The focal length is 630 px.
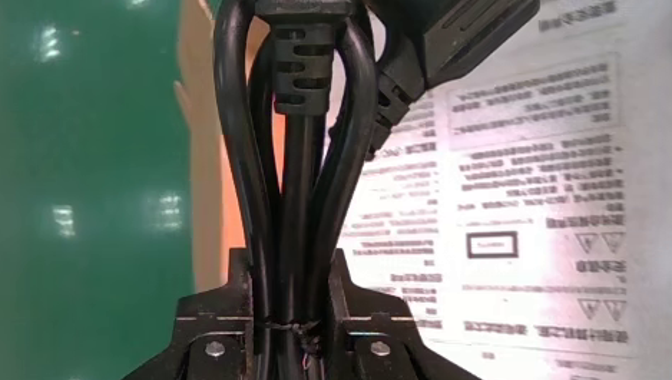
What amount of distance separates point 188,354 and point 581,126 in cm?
15.9

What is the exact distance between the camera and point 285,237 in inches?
5.50

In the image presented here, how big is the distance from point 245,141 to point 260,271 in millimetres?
31

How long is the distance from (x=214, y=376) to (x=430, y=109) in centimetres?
17.0

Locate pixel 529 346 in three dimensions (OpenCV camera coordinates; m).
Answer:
(0.069, 0.057, 0.229)

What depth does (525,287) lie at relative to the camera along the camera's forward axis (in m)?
0.230

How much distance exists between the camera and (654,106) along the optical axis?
0.679 ft

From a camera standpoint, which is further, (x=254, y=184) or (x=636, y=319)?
(x=636, y=319)

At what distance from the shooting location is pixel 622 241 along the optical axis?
21.2 centimetres

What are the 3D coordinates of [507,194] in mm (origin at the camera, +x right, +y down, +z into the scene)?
(61, 2, 234)

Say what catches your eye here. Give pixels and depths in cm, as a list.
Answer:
- sheet [533, 194]: 22.9 cm

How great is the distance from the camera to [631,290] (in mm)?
210

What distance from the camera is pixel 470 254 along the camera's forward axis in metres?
0.243

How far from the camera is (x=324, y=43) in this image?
0.414 ft

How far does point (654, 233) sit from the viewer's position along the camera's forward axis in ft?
0.676

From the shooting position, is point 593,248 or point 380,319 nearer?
point 380,319

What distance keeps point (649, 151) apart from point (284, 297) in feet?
0.429
